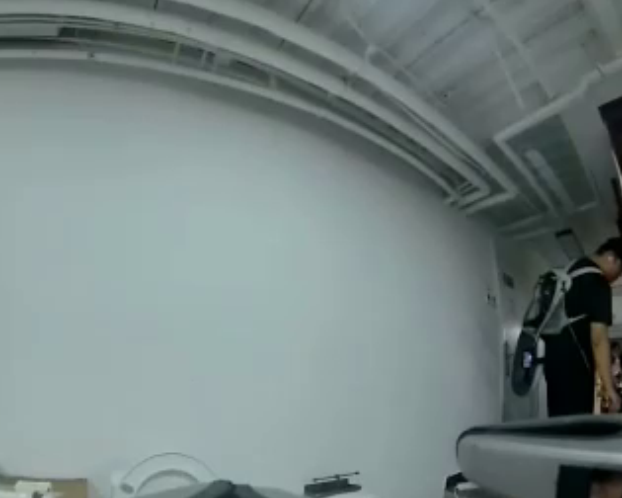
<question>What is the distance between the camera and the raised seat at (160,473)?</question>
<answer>0.627m.</answer>
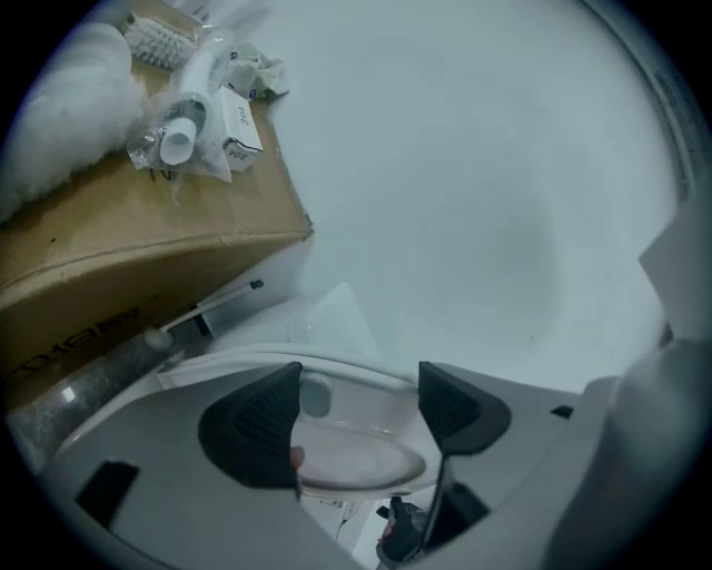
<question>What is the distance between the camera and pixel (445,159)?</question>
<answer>0.232m.</answer>
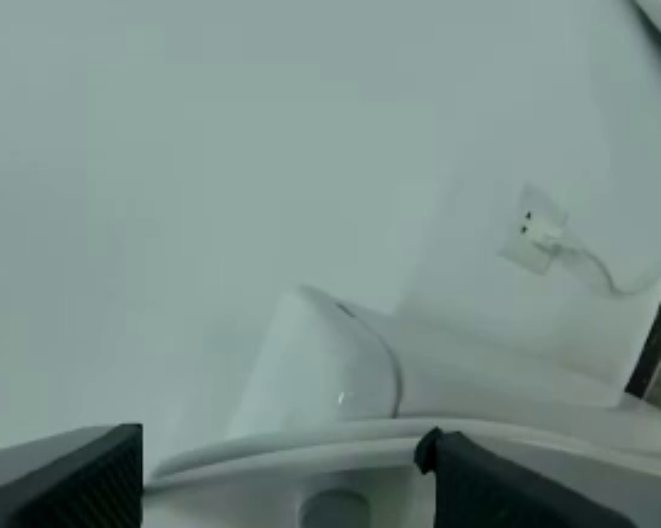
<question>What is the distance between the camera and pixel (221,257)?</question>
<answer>0.309m.</answer>
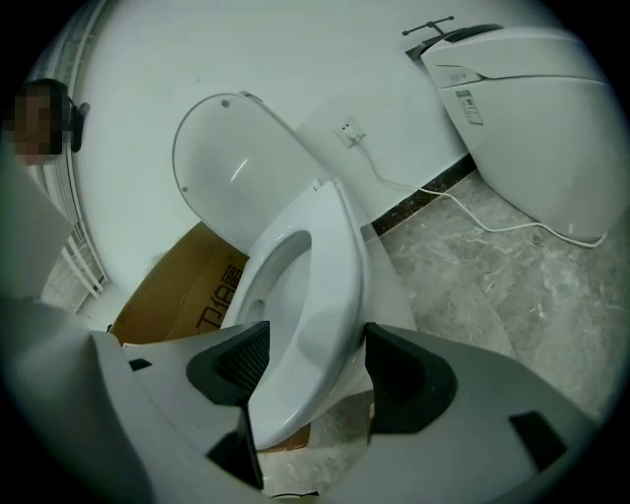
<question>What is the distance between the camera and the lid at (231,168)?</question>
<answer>0.311m.</answer>
